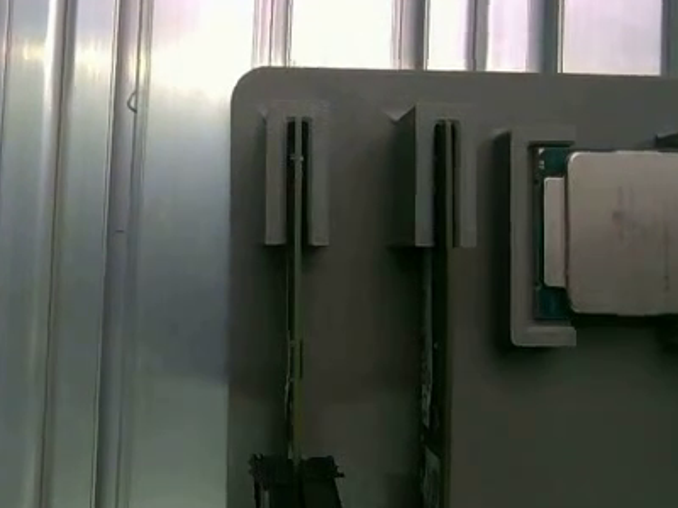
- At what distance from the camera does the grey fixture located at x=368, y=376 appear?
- 18.3 cm
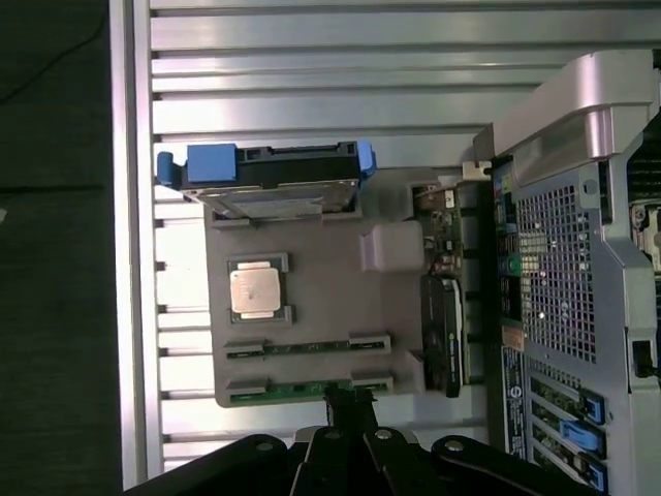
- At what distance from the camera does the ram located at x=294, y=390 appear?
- 35.9 cm
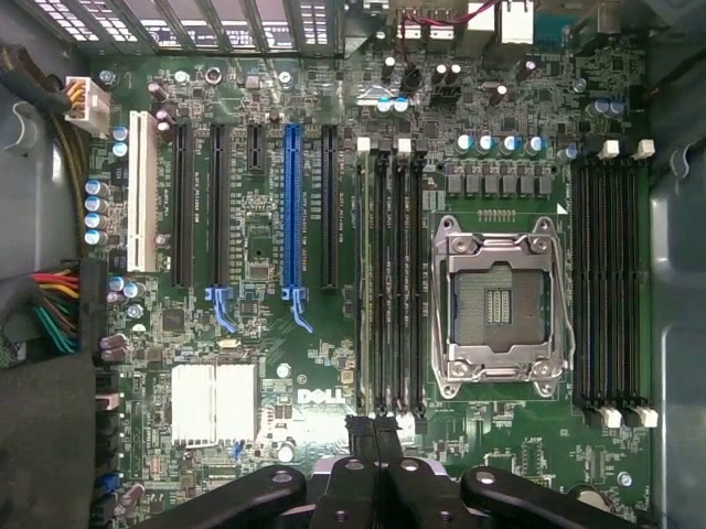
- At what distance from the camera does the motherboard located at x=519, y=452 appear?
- 24.8 cm
